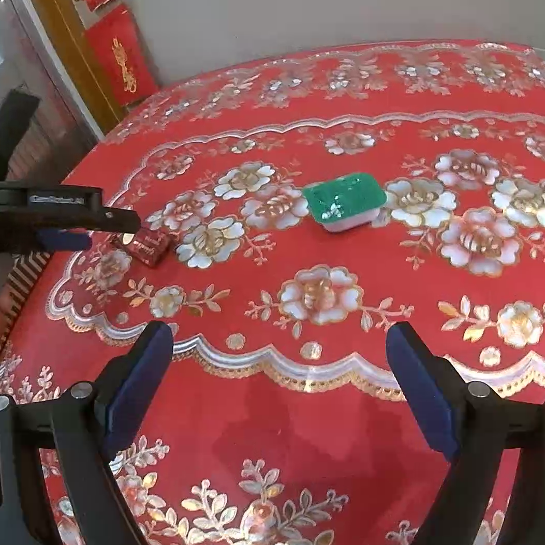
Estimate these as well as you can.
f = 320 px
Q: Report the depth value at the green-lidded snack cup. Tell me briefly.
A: Roughly 21.7cm from the viewpoint.
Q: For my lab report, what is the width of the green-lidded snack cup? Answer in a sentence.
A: My estimate is 5.5cm.
